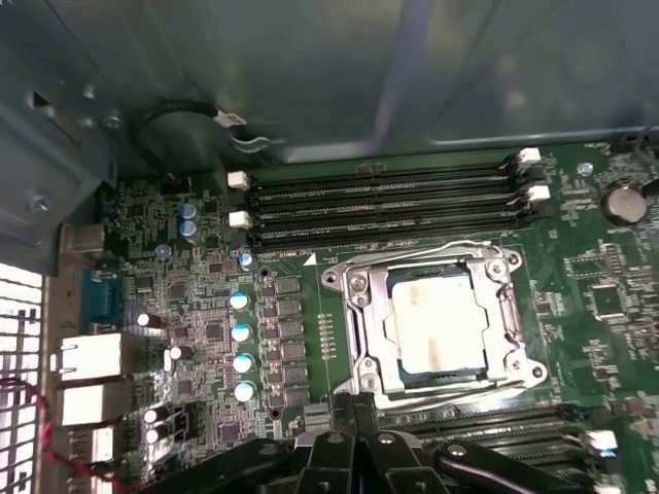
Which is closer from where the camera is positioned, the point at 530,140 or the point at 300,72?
the point at 300,72

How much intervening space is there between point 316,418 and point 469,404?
7.2cm

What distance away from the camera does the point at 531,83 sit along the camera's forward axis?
17.5cm

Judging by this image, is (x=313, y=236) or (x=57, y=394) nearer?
(x=57, y=394)

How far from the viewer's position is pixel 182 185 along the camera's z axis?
215mm

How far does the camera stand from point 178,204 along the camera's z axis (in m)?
0.212

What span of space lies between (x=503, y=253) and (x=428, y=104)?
0.277 ft

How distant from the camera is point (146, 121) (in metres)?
0.160

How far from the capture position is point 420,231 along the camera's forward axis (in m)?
0.211

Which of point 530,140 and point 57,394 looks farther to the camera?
point 530,140

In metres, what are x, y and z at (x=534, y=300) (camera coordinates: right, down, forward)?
(0.105, 0.024, 0.207)

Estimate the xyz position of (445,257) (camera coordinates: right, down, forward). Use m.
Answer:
(0.059, 0.003, 0.205)

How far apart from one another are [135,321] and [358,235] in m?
0.117

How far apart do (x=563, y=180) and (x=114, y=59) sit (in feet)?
0.727

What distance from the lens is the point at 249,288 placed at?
0.202 m

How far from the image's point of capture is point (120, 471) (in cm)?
17.5

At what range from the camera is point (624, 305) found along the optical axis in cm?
20.8
